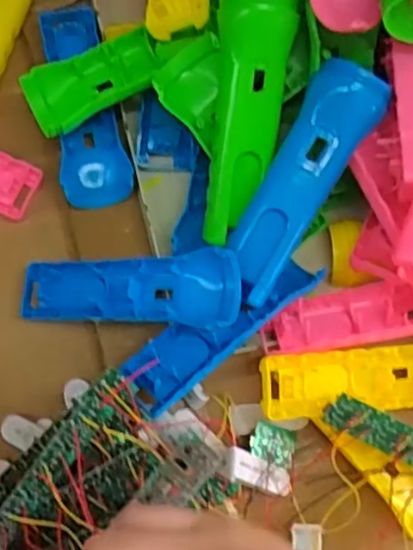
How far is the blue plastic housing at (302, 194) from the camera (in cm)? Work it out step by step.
Opposite edges: (383, 81), (242, 300)
Real size ≈ 16.6 cm
Size in pixels = √((383 - 242)² + (300 - 81)²) = 260 px
Focal length ≈ 670 px
Depth = focal length · real size / size in pixels = 670 · 16.6 / 260 = 42.8 cm
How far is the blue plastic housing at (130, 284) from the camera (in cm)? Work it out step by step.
Opposite edges: (22, 288), (242, 288)
Real size ≈ 14.9 cm
Size in pixels = 242 - 22 = 220 px
Depth = focal length · real size / size in pixels = 670 · 14.9 / 220 = 45.4 cm
